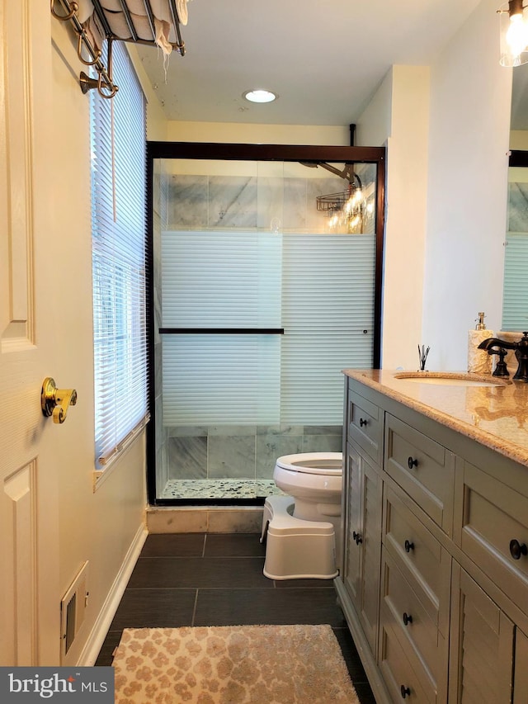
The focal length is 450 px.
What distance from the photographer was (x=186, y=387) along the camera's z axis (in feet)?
9.16

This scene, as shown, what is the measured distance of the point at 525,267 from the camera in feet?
5.23

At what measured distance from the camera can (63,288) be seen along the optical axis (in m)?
1.28

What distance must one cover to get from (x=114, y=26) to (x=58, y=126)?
0.46 meters

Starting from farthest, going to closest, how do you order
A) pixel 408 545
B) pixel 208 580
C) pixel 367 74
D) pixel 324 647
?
1. pixel 367 74
2. pixel 208 580
3. pixel 324 647
4. pixel 408 545

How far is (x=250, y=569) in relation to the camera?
7.15 feet

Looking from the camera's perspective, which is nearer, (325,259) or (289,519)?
(289,519)

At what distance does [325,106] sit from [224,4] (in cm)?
107

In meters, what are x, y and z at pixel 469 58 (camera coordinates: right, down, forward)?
(0.90, -1.28, 1.98)

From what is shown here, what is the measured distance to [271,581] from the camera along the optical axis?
6.82ft

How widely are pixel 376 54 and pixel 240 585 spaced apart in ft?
8.66

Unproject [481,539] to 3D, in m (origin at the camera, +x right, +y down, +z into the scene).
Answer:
(0.37, 0.32, 0.78)

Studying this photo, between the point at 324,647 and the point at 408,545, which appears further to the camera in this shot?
the point at 324,647

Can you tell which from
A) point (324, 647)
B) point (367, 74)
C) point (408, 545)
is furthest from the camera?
point (367, 74)

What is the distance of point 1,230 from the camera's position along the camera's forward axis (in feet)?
2.26

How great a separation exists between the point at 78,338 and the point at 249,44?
1726 millimetres

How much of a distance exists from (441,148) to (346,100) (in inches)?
31.8

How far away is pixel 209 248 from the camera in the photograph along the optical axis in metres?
2.74

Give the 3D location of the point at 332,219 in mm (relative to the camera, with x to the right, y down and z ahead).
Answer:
(420, -814, 2805)

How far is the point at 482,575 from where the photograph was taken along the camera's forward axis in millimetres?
771

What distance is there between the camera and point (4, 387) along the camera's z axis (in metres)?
0.69

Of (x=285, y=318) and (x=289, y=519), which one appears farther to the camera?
(x=285, y=318)

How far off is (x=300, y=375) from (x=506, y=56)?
71.7 inches
